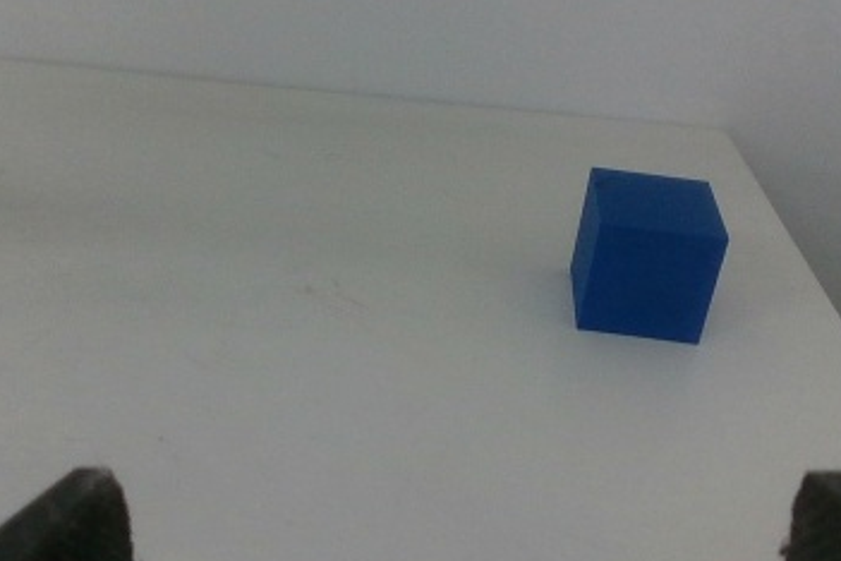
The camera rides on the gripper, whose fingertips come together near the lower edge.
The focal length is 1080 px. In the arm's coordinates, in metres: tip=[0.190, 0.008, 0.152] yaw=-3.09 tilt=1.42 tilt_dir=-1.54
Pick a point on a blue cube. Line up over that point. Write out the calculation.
Blue cube: at (643, 252)
Where the gripper would land: below the image
Offset right in the image ≈ 0.102 m
Offset up in the image ≈ 0.289 m
Image right, in the arm's axes = (cos(yaw), sin(yaw)) = (cos(-3.09), sin(-3.09)) = (-0.999, -0.052)
Image up, in the arm's axes = (-sin(yaw), cos(yaw)) = (0.052, -0.999)
Move = offset right × image right + offset up × image up = 0.102 × (-0.999, -0.052) + 0.289 × (0.052, -0.999) = (-0.087, -0.294) m
Goal = tip + move = (0.190, 0.008) + (-0.087, -0.294) = (0.103, -0.286) m
Length of the move = √((-0.087)² + (-0.294)²) = 0.307 m
Lined up to begin with (within 0.02 m)? 0.307 ≥ 0.02, so no
